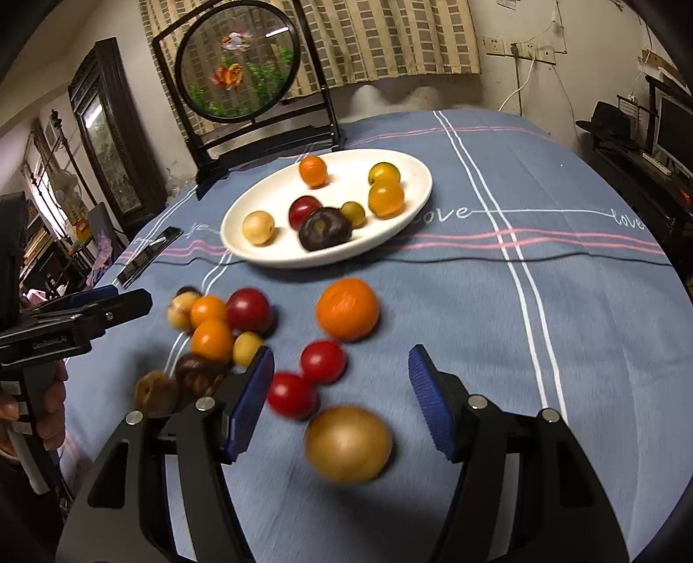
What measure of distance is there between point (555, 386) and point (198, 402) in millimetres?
184

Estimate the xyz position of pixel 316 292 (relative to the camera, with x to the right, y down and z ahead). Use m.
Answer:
(-0.023, 0.008, 0.228)

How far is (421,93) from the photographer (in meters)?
0.87

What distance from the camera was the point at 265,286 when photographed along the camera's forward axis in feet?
0.83

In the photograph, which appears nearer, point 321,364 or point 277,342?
point 321,364

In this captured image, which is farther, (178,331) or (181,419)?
(178,331)

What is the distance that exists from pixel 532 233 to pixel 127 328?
1.593ft

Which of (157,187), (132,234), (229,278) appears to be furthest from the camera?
(132,234)

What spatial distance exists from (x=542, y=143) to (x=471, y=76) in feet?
2.46

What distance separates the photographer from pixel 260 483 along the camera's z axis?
4.87 inches

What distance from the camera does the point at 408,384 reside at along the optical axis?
15.1 cm

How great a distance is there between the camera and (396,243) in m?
0.24

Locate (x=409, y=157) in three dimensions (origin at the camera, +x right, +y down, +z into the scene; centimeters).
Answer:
(8.5, -16.2, 31.1)

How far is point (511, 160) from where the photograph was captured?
29.2cm

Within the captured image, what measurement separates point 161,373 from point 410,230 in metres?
0.26

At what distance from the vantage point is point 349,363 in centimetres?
17.2

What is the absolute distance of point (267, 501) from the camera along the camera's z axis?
4.49 inches
